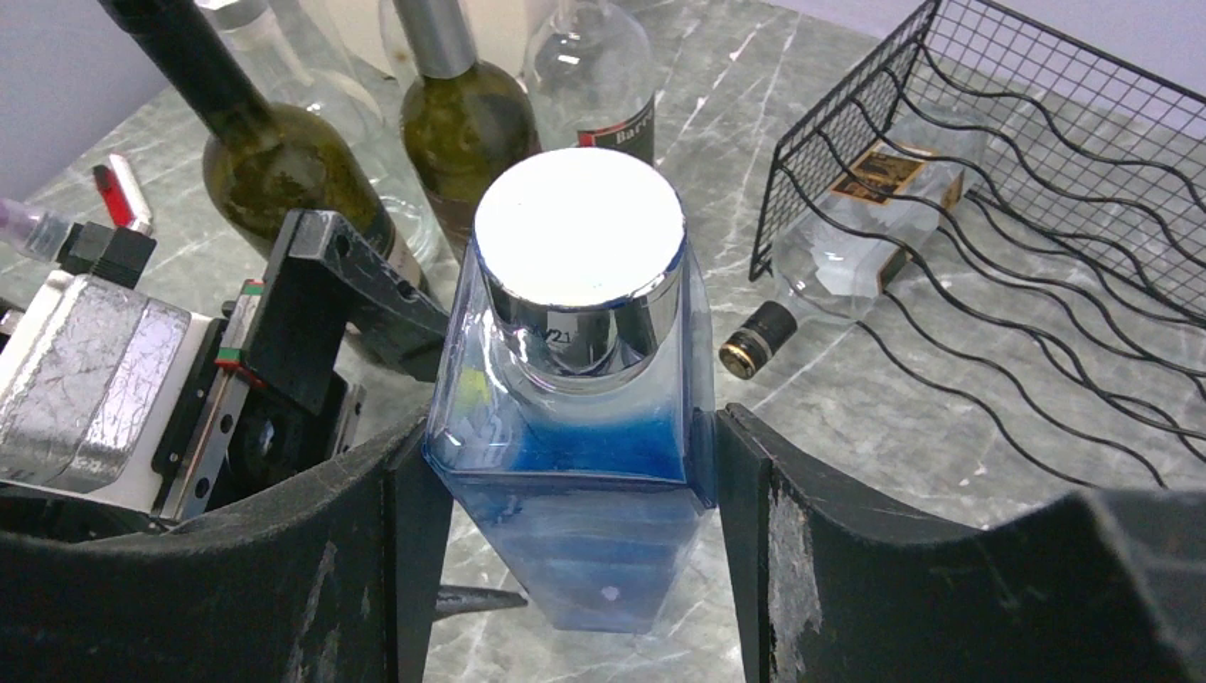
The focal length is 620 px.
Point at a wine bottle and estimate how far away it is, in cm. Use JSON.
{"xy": [467, 110], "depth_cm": 30.9}
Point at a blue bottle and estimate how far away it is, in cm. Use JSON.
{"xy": [571, 458], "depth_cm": 10.8}
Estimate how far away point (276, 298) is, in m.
0.196
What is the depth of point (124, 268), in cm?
14.4
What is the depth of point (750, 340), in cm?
39.6
